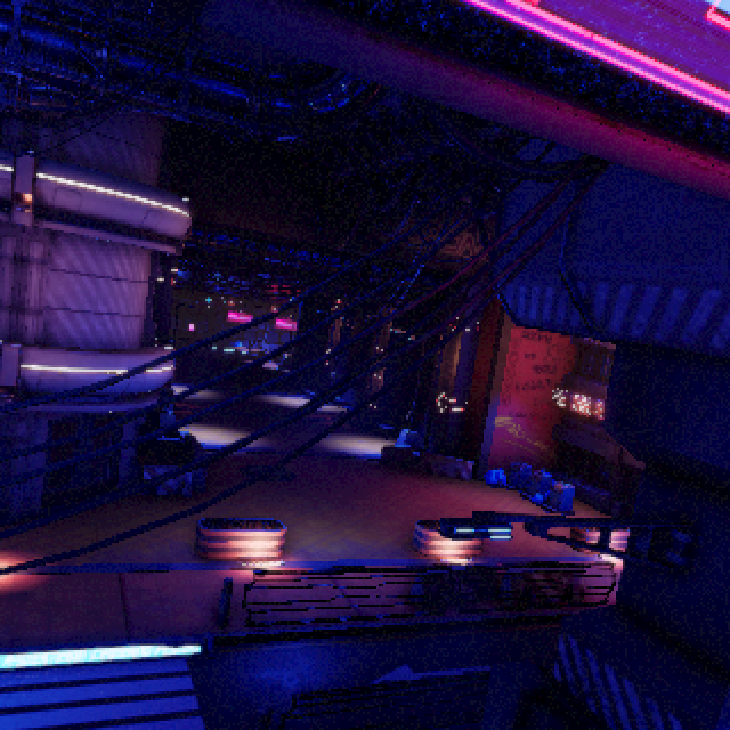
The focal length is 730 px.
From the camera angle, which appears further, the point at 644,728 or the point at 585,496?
the point at 585,496

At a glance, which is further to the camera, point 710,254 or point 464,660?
point 464,660

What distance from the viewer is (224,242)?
33.9 metres

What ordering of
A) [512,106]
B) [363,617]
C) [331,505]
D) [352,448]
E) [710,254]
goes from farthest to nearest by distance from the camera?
[352,448] > [331,505] > [363,617] > [710,254] > [512,106]

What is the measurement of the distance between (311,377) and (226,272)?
24.9m

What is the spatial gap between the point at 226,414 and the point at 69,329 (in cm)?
1977

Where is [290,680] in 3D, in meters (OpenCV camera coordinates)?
(-1.38, 6.24, 14.27)

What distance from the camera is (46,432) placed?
71.4ft

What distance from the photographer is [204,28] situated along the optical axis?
18086 millimetres

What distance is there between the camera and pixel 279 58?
19.0 meters

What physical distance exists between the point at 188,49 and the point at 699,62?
12.2 m

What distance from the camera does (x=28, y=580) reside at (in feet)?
56.8

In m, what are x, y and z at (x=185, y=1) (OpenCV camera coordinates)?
(-0.61, -1.30, 2.91)

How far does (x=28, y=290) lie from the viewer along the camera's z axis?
2078cm

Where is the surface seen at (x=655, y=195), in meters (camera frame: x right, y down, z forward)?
(3.02, -1.74, 7.30)

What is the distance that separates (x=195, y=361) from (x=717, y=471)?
57963 mm

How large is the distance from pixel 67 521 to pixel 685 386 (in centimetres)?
1842

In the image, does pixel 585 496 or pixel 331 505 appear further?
pixel 585 496

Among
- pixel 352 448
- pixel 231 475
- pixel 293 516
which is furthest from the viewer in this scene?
pixel 352 448

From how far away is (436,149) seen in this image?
61.8 feet

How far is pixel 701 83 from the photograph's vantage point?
3.34m

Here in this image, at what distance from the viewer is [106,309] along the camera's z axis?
2214 centimetres

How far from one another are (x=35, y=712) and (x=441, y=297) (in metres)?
27.9
